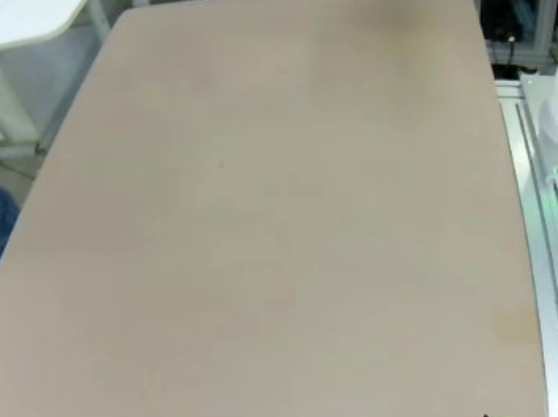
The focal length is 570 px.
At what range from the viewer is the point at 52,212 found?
68.4 centimetres

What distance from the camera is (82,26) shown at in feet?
8.021

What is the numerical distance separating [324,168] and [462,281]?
211 mm

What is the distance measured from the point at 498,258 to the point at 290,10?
55.0 cm

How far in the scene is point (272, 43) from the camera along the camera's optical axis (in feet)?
2.771

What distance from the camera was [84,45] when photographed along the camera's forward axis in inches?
96.82

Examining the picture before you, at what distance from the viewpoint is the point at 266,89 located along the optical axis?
2.541 feet

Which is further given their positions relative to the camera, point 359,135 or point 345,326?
point 359,135

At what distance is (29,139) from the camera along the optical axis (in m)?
2.223

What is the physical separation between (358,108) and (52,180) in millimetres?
409

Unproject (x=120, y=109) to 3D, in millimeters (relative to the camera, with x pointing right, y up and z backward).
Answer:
(-224, 144, -794)

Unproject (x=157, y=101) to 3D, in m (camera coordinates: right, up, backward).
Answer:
(-0.170, 0.153, -0.792)

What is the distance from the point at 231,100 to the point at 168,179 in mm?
154

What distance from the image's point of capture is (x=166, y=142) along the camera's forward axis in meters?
0.730

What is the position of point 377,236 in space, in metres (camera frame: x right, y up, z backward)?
(0.102, -0.028, -0.593)

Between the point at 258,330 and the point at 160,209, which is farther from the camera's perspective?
the point at 160,209

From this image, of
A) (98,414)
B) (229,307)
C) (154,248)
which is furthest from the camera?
(154,248)

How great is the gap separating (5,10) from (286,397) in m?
1.092

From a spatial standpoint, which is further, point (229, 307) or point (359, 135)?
point (359, 135)

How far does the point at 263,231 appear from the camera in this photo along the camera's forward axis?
2.023ft

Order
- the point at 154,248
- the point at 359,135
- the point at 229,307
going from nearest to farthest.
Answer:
1. the point at 229,307
2. the point at 154,248
3. the point at 359,135

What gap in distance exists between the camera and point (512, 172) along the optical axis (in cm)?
62.4

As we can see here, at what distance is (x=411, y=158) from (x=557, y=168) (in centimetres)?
29.5
